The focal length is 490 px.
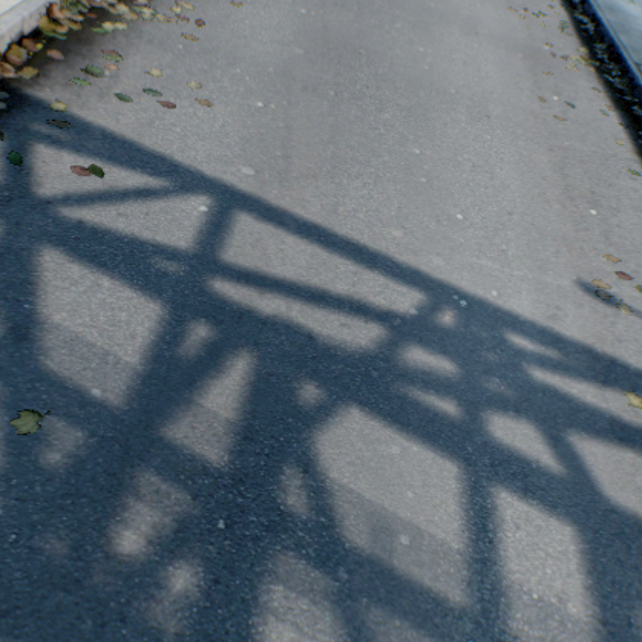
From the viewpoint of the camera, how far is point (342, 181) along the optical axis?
4602mm

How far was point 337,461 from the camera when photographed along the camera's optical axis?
286cm

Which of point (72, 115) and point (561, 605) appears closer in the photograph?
point (561, 605)

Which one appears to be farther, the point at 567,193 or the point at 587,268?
the point at 567,193

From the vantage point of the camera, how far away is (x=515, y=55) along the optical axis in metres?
7.89

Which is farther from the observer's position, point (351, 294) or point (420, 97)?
point (420, 97)

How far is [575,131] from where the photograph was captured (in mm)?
6713

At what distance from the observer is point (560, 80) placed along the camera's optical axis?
7.73m

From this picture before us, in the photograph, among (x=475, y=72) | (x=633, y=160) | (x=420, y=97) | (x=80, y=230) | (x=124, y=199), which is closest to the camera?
(x=80, y=230)

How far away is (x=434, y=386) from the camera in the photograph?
3400mm

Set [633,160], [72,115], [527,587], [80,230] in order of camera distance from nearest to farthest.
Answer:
[527,587]
[80,230]
[72,115]
[633,160]

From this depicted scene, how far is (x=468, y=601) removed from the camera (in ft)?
8.44

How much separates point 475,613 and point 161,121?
4.43 metres

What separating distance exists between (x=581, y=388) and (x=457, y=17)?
23.3 feet

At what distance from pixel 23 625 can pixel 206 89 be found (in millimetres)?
4671

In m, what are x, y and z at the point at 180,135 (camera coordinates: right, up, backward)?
(-1.27, 1.64, -4.37)

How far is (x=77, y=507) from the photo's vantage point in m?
2.32

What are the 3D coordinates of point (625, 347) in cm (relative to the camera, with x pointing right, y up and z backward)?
(254, -23, -422)

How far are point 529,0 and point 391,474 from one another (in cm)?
1076

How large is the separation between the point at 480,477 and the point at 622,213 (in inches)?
162

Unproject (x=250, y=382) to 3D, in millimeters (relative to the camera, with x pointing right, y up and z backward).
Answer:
(-444, -386, -3021)

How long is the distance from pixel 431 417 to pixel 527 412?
0.77 meters

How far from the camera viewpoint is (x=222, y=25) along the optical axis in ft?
19.4
